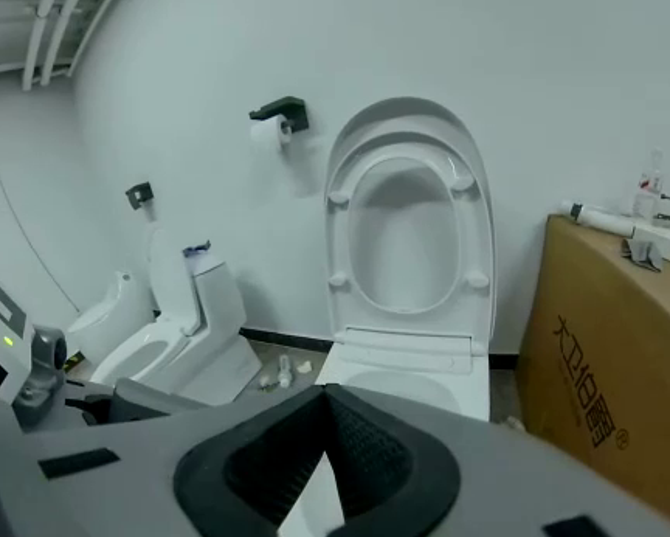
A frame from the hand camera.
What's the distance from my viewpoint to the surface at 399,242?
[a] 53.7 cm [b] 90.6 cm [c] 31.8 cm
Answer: a
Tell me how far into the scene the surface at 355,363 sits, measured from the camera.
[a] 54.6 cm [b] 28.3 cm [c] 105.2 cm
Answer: a
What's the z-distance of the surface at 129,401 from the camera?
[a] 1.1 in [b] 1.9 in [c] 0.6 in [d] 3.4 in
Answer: d
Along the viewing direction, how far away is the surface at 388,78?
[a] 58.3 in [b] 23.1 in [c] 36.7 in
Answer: b
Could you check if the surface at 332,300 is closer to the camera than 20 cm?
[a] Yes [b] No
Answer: b
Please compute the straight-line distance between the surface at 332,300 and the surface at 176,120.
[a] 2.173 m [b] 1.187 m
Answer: b
